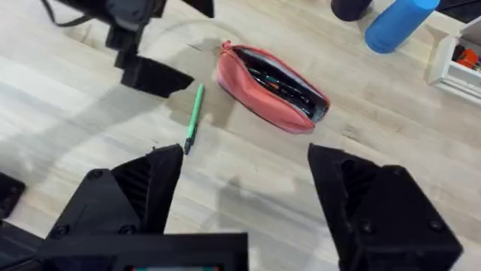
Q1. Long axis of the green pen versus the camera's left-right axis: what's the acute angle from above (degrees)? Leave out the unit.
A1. 79

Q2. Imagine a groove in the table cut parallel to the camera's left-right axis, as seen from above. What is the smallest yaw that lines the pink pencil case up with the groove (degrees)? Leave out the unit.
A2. 37

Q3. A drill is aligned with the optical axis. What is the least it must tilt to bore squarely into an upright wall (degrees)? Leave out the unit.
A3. 80

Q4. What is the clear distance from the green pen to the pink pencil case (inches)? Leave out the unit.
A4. 1.2

